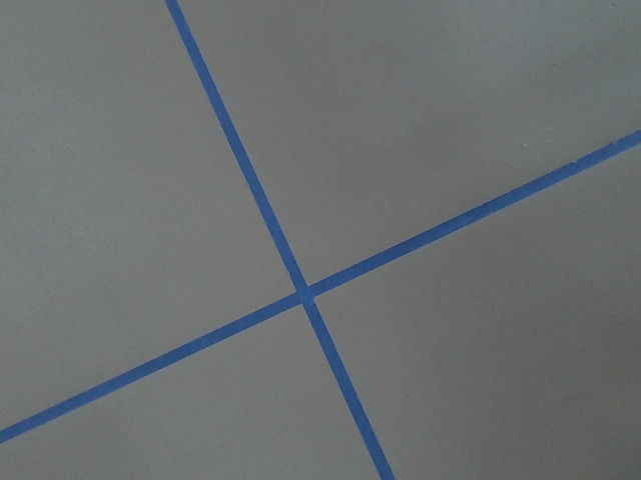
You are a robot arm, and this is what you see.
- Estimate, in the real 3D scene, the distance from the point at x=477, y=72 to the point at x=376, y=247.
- 164 millimeters
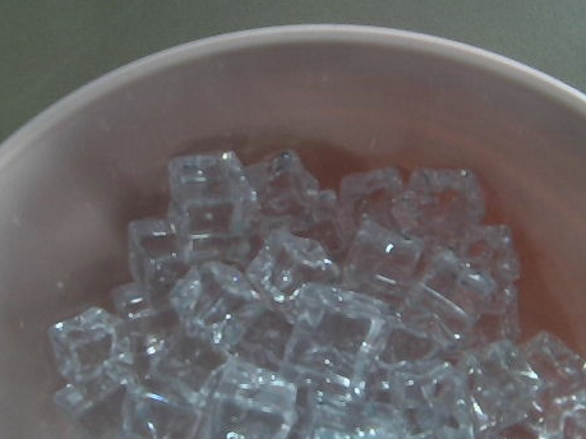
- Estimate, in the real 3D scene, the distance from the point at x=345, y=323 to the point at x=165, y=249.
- 58 millimeters
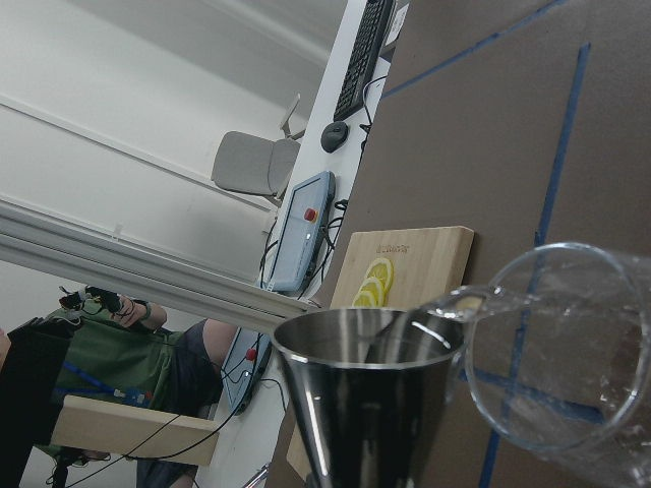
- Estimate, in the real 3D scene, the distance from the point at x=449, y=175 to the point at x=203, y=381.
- 1248 millimeters
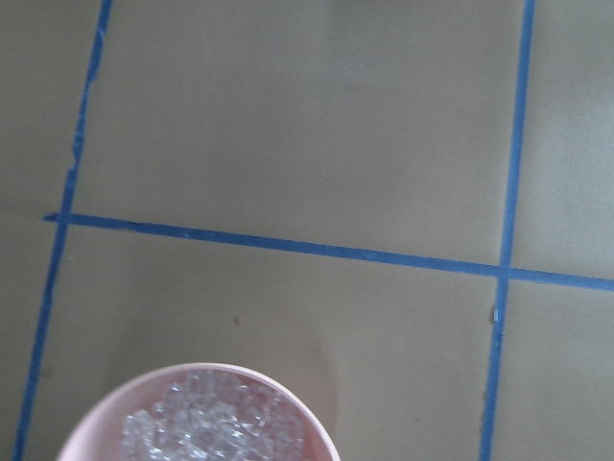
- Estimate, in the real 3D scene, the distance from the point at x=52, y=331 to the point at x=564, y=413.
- 466 millimeters
